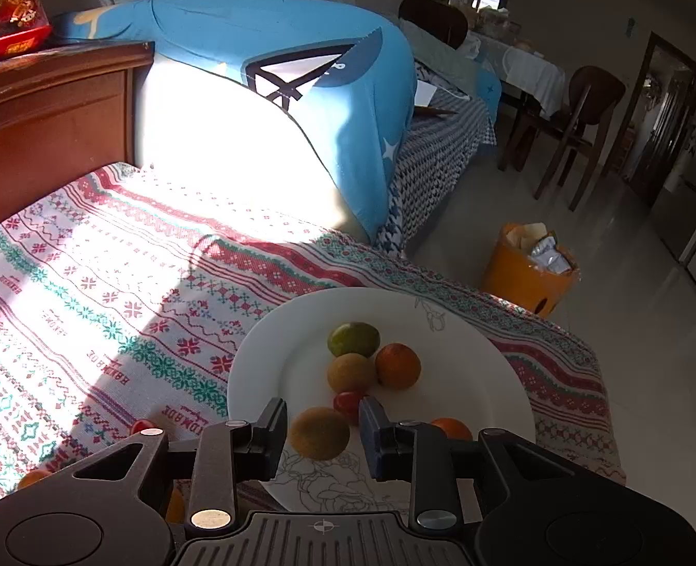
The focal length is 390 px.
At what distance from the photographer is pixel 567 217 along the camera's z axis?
1.83 metres

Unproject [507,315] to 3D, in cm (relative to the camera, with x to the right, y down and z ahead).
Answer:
(15.3, 2.9, 34.9)

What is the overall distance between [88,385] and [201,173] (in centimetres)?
28.1

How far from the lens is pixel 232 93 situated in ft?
1.13

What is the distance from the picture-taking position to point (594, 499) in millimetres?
56

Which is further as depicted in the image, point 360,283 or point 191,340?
point 360,283

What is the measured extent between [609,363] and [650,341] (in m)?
0.43

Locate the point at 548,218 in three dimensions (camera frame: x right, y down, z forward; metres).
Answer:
(0.977, -0.327, 1.691)

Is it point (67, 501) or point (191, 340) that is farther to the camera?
point (191, 340)

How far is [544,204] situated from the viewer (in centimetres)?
185.7

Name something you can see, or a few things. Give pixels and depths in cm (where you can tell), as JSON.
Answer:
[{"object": "white plate", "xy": [495, 366], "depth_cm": 27.3}, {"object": "brown kiwi", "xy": [319, 433]}]

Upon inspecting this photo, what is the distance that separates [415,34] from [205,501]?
1.84m

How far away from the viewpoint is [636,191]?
353.9 cm

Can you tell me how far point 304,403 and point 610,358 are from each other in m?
1.14

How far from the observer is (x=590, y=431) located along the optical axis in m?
0.25

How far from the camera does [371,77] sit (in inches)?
11.83

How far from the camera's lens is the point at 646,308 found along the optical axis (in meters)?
1.36

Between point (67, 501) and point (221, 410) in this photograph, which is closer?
point (67, 501)
